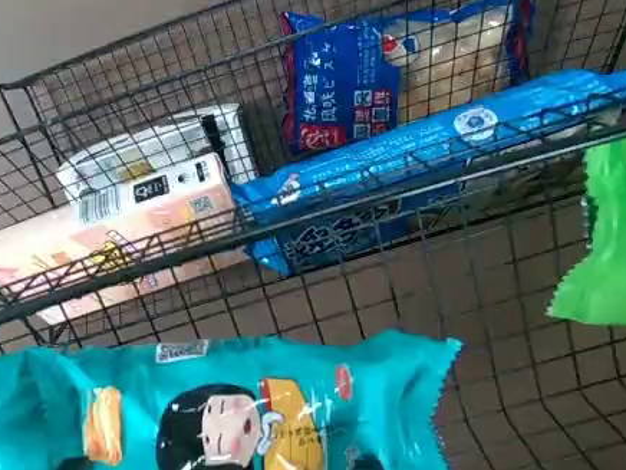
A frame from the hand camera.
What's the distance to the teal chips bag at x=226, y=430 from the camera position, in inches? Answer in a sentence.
The teal chips bag at x=226, y=430 is at a depth of 5 inches.
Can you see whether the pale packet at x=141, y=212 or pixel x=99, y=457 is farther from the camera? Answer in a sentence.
As for the pale packet at x=141, y=212 and pixel x=99, y=457, the farther away is the pale packet at x=141, y=212.
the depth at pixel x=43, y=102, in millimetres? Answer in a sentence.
Pixel x=43, y=102 appears at a camera distance of 477 millimetres.
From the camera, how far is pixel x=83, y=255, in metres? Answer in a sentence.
In camera coordinates, pixel x=83, y=255 has a depth of 0.32 metres.
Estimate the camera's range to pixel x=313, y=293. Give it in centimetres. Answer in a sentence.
Pixel x=313, y=293 lies at roughly 55 centimetres from the camera.
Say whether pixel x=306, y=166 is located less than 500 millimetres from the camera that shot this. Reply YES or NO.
YES
